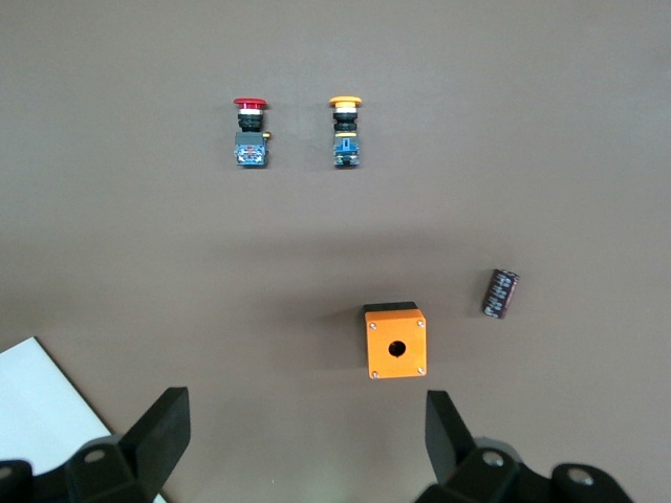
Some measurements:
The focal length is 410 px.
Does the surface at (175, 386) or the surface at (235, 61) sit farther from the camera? The more distant is the surface at (175, 386).
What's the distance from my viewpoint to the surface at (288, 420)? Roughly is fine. It's 59 cm away.
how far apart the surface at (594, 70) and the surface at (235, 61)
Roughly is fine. Roughly 44 cm in a straight line.
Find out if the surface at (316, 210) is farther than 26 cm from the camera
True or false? true
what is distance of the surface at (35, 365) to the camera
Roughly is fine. 53 cm from the camera.
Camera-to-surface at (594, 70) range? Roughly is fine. I'd say 50 cm.
